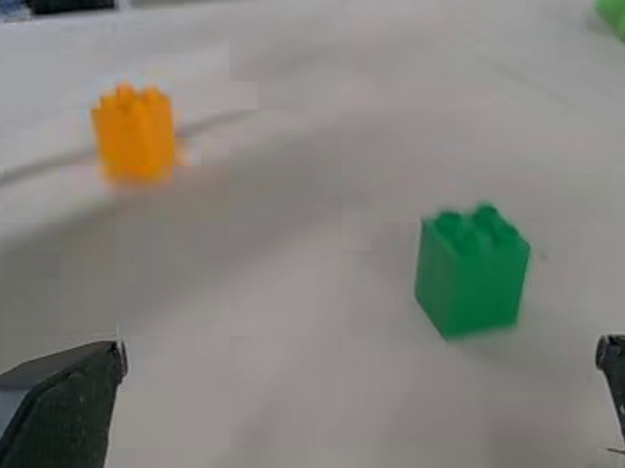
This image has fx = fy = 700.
Relative to the green cube at (474,258), is the orange-yellow cube at (133,120) on the left or the right in the image?

left

Is the green cube at (474,258) narrower than 23 millimeters or not? Write 1 for yes and 0 for no.

0

When the green cube at (474,258) is moved to the orange-yellow cube at (133,120), is the motion up or down in the image?

up

Is the orange-yellow cube at (133,120) thinner than 50 millimeters across? Write 1 for yes and 0 for no.

1

